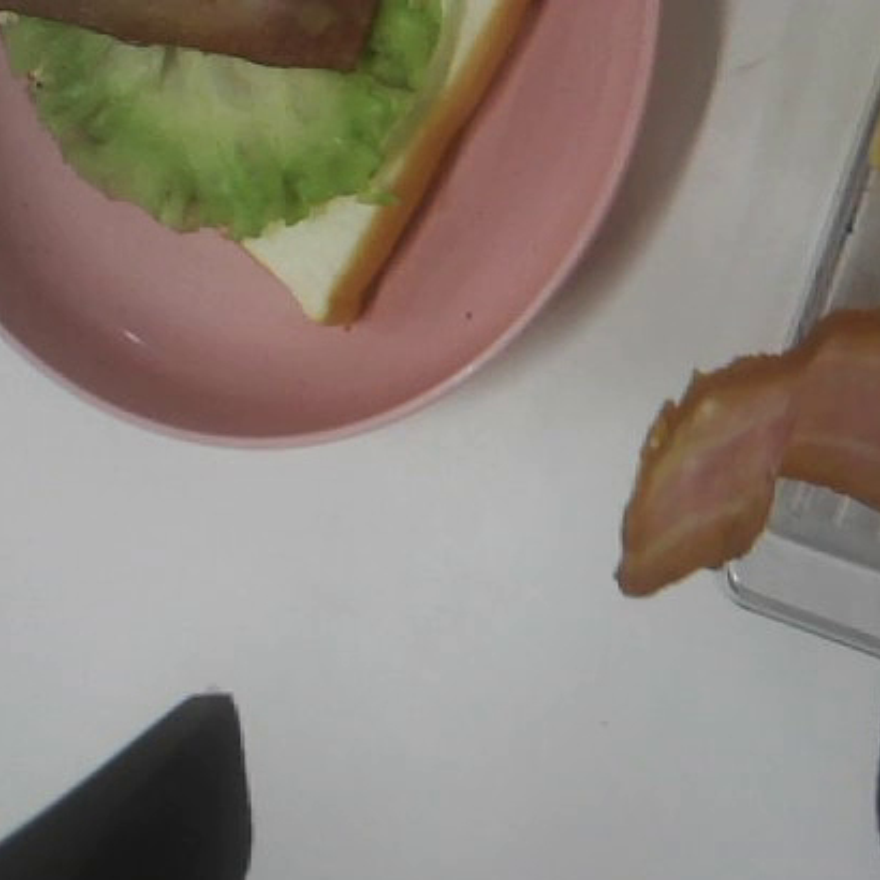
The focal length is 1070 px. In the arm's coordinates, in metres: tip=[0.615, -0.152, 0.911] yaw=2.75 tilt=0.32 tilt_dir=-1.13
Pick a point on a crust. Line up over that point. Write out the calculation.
Crust: pixel (453, 108)
Spot straight below the gripper: (628, 602)
Error right in the image ≈ -0.056 m
Error up in the image ≈ 0.097 m
Image right, in the arm's axes = (cos(yaw), sin(yaw)) = (cos(2.75), sin(2.75)) = (-0.924, 0.382)
Image up, in the arm's axes = (-sin(yaw), cos(yaw)) = (-0.382, -0.924)
Move = error right · image right + error up · image up = -0.056 · (-0.924, 0.382) + 0.097 · (-0.382, -0.924) = (0.015, -0.111) m
Target = tip + move = (0.615, -0.152) + (0.015, -0.111) = (0.630, -0.263) m
Distance to move = √(0.015² + (-0.111)²) = 0.112 m
Lined up already (within 0.02 m)? 0.112 ≥ 0.02, so no
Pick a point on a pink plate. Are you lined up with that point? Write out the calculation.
Pink plate: pixel (168, 327)
Spot straight below the gripper: (628, 602)
Error right in the image ≈ -0.139 m
Error up in the image ≈ 0.043 m
Image right, in the arm's axes = (cos(yaw), sin(yaw)) = (cos(2.75), sin(2.75)) = (-0.924, 0.382)
Image up, in the arm's axes = (-sin(yaw), cos(yaw)) = (-0.382, -0.924)
Move = error right · image right + error up · image up = -0.139 · (-0.924, 0.382) + 0.043 · (-0.382, -0.924) = (0.112, -0.093) m
Target = tip + move = (0.615, -0.152) + (0.112, -0.093) = (0.727, -0.245) m
Distance to move = √(0.112² + (-0.093)²) = 0.146 m
Lined up (within 0.02 m)? 0.146 ≥ 0.02, so no
